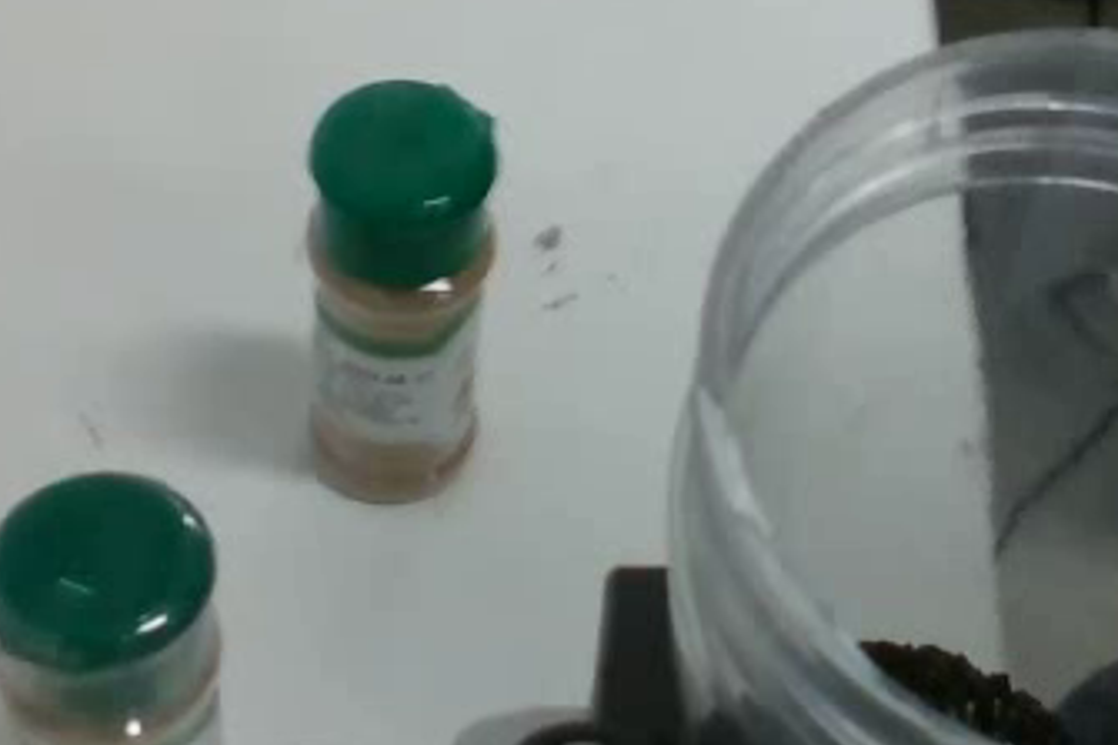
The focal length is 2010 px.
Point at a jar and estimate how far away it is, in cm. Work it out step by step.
Location: (101, 569)
Endpoints: (3, 698), (216, 687)
Size in pixels = sqrt((216 - 3)^2 + (698 - 687)^2) = 213 px
True size ≈ 3.5 cm
Depth = focal length * true size / size in pixels = 2010 * 3.5 / 213 = 33.0 cm
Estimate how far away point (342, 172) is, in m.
0.380
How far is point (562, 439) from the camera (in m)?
0.471
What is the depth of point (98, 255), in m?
0.485
